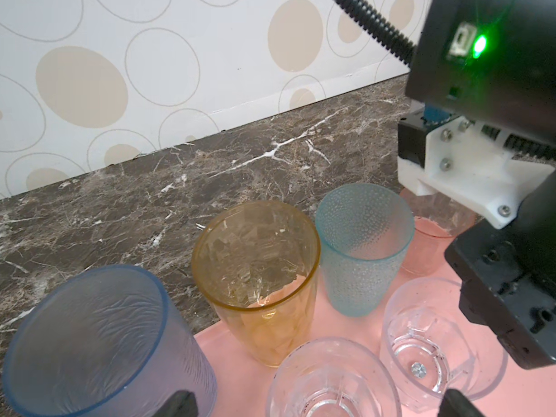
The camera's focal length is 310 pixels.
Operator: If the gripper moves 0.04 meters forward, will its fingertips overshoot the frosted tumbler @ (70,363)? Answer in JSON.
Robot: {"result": false}
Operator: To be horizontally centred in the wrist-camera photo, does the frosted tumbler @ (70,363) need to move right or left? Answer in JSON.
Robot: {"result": "right"}
